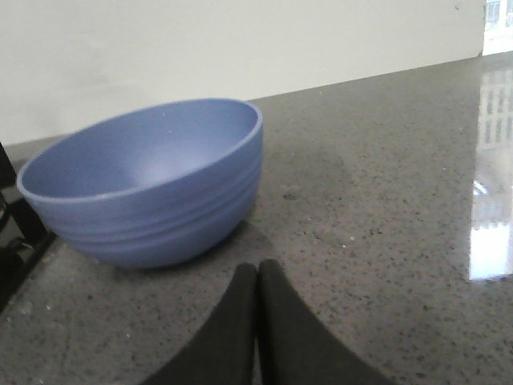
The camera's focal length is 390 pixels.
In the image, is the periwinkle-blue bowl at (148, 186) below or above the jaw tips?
Above.
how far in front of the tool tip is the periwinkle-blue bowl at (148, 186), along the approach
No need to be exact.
0.07 m.
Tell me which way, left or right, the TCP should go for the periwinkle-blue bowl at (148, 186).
Left.
